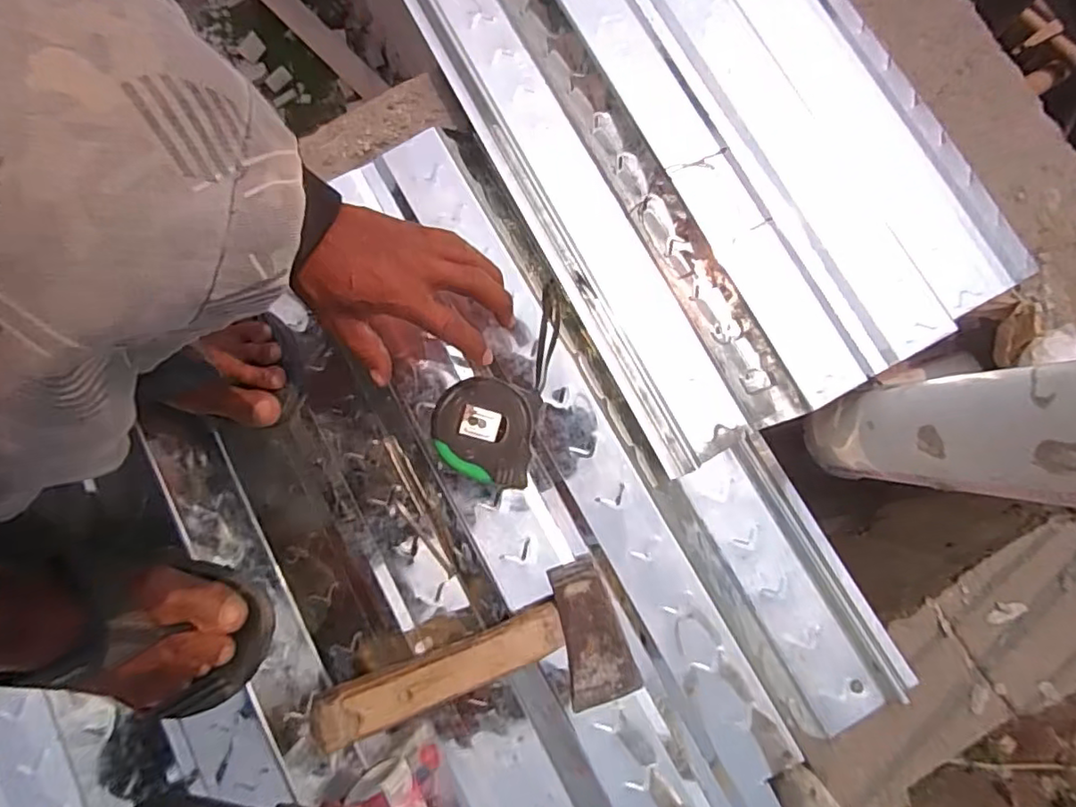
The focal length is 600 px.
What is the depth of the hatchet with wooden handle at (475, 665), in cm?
43.8
